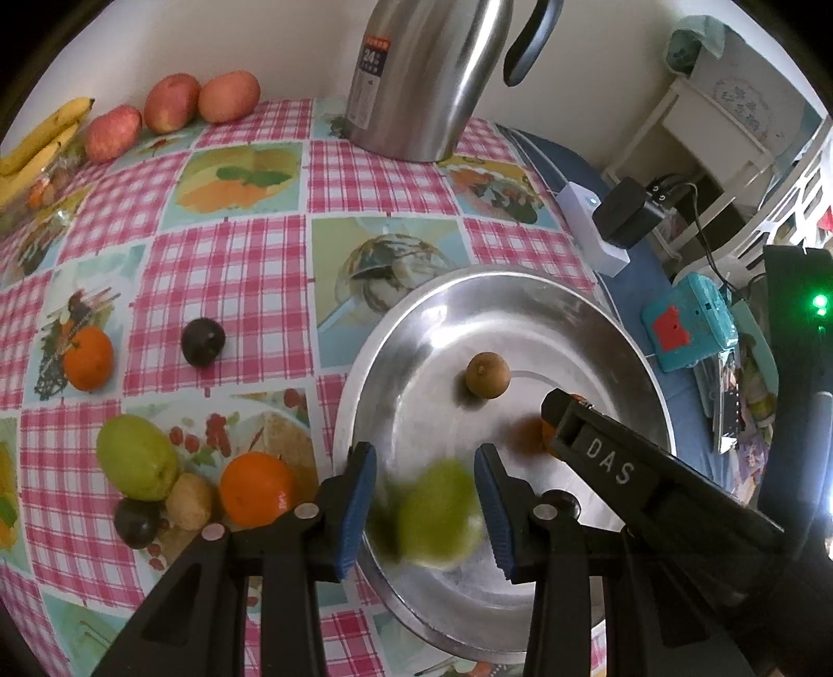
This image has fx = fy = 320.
Suppose the brown fruit located at [487, 372] gets packed so it sits right over the orange located at [255, 485]. In the photo, does the brown fruit located at [487, 372] move right or left?
[A] right
[B] left
B

Does the orange located at [255, 485] fall short of being as close to the camera as the brown fruit located at [487, 372]?
[A] no
[B] yes
A

In the image, which direction should the brown fruit located at [487, 372] be nudged to increase its distance from the orange located at [255, 485], left or right?
[A] right
[B] left
A

